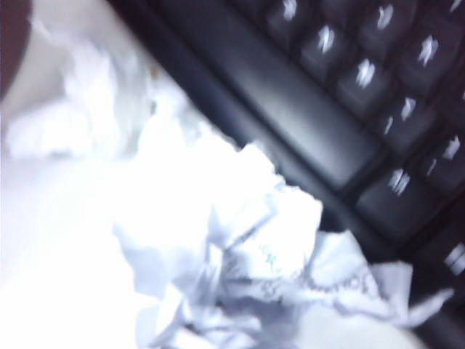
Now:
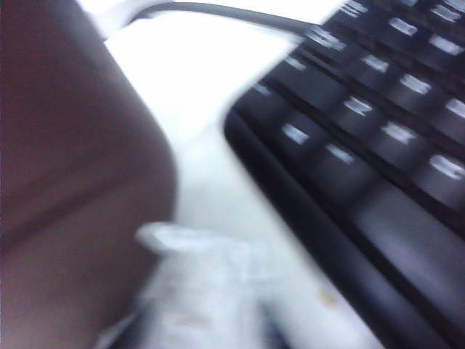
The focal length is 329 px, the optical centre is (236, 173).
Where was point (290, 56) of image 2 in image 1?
out of view
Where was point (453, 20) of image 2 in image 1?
out of view
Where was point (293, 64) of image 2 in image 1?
out of view
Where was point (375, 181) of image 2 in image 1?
out of view
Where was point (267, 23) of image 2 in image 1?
out of view
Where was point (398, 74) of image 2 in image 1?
out of view
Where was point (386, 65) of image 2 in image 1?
out of view
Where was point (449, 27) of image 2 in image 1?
out of view
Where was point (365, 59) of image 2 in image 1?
out of view
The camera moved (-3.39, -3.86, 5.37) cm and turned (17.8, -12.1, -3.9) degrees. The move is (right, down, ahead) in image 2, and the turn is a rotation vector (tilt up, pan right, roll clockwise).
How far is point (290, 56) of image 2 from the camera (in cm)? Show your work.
Match in image 1: out of view, so can't triangulate
Estimated depth ≈ 15.7 cm
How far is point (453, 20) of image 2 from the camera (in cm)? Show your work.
Match in image 1: out of view, so can't triangulate
Estimated depth ≈ 12.6 cm
